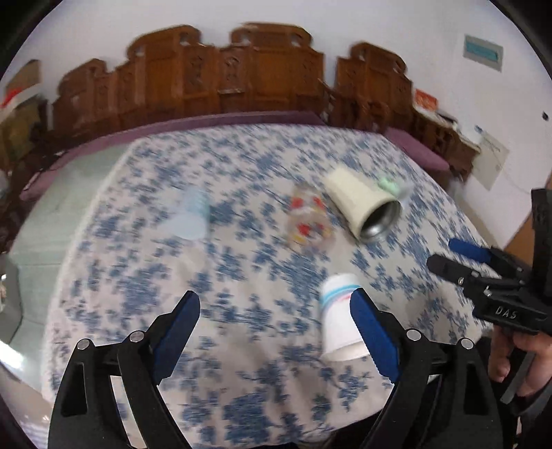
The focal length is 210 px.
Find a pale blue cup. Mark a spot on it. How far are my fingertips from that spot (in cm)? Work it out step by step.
Where the fingertips would meet: at (275, 290), depth ~ 13.1 cm
Pale blue cup: at (191, 216), depth ~ 28.3 cm
Forward = object depth - fingertip depth = 28.3 - 13.1 = 15.2 cm
Right of the fingertips ~ -11.9 cm
Down from the fingertips ~ -6.1 cm
Total distance = sqrt(forward**2 + right**2 + down**2) = sqrt(15.2**2 + (-11.9)**2 + (-6.1)**2) = 20.2 cm
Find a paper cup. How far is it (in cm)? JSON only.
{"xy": [339, 323], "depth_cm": 19.1}
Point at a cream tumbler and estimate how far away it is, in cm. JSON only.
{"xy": [362, 206], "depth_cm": 28.8}
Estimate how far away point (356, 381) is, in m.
0.187
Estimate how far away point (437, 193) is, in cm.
49.5
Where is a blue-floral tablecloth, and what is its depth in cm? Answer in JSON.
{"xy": [241, 263], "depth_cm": 29.1}
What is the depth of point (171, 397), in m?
0.159
